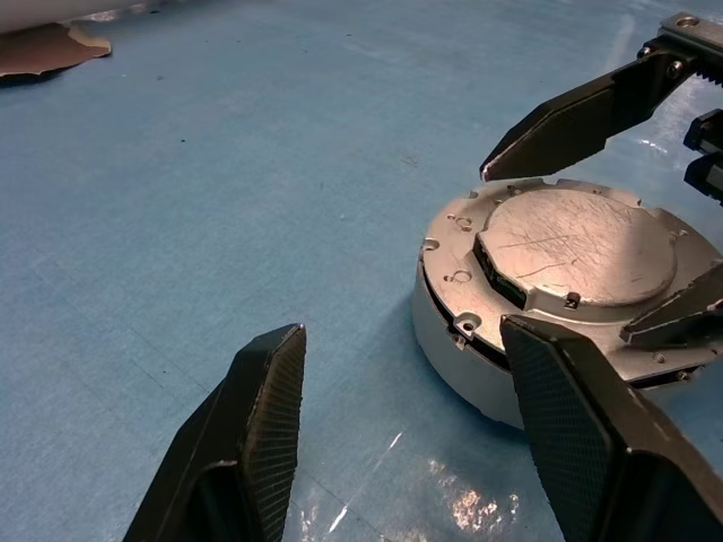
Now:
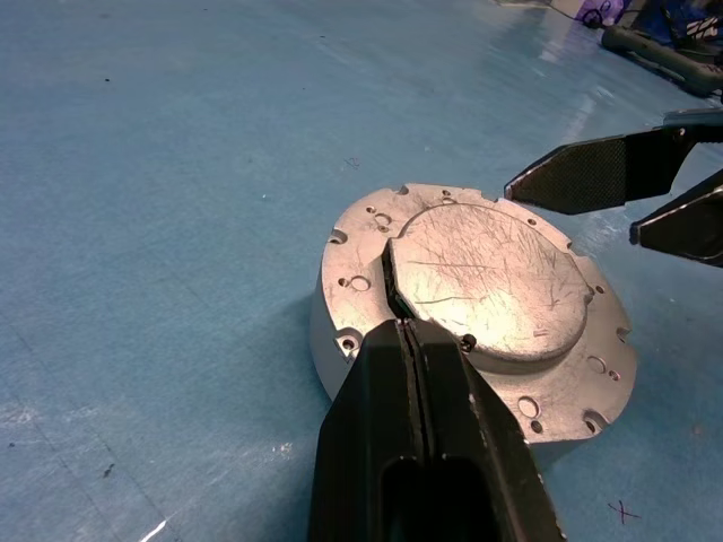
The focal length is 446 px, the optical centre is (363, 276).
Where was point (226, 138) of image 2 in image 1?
[296, 169]
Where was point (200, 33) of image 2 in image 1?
[242, 69]
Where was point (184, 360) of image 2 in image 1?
[322, 378]
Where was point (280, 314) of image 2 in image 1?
[387, 322]
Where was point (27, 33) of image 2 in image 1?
[109, 117]
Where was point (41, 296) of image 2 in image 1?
[200, 348]
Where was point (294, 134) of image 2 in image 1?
[352, 148]
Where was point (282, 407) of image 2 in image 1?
[410, 402]
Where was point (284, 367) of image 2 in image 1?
[402, 368]
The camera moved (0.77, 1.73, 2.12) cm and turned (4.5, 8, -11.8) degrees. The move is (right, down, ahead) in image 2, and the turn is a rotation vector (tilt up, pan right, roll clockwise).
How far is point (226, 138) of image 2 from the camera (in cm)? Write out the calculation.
In image 1: (296, 169)
Lens distortion: small
Without the rotation = (296, 169) rotated by (-4.5, -8, 11.8) degrees = (253, 185)
Parallax in y = 185 - 138 = 47 px
Pixels from centre = 185 - 276 = -91 px
Depth = (focal length * move down - pixels from centre * move ahead) / parallax = (446 * 1.73 - (-91) * 2.12) / 47 = (771.58 - (-192.92)) / 47 = 964.5 / 47 = 20.5 cm
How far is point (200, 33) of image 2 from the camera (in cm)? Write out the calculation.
In image 1: (242, 69)
Lens distortion: small
Without the rotation = (242, 69) rotated by (-4.5, -8, 11.8) degrees = (221, 76)
Parallax in y = 76 - 33 = 43 px
Pixels from centre = 76 - 276 = -200 px
Depth = (focal length * move down - pixels from centre * move ahead) / parallax = (446 * 1.73 - (-200) * 2.12) / 43 = (771.58 - (-424)) / 43 = 1195.58 / 43 = 27.8 cm
